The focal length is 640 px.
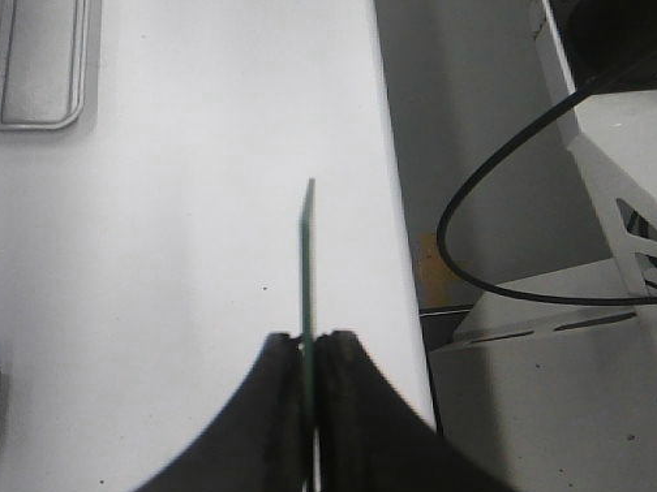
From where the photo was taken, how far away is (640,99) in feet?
1.362

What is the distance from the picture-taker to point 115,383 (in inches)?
12.57

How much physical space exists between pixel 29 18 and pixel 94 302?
0.182m

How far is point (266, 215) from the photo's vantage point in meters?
0.358

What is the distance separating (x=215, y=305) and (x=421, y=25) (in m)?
1.112

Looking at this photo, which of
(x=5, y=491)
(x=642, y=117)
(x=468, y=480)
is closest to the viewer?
(x=468, y=480)

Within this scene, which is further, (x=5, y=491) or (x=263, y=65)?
(x=263, y=65)

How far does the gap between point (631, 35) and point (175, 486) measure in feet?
1.312

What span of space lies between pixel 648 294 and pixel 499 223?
26.80 inches

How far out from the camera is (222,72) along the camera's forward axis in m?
0.385

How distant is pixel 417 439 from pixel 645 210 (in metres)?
0.398

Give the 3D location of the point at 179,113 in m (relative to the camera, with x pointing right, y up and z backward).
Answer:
(-0.088, 0.078, -0.373)

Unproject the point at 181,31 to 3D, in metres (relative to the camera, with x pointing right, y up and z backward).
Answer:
(-0.091, 0.133, -0.391)

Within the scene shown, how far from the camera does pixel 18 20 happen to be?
0.377 meters

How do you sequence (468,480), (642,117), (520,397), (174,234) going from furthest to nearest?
(520,397) > (642,117) > (174,234) > (468,480)

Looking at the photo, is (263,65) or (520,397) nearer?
(263,65)

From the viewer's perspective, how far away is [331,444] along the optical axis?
92 mm

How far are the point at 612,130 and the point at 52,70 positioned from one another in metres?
0.345

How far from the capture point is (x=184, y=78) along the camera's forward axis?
0.381 m

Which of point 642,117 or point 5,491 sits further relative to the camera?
point 642,117

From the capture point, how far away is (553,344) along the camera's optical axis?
2.358 ft

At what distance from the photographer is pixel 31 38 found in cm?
37.4

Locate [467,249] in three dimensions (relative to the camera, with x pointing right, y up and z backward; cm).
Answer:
(25.0, -0.6, -116.5)
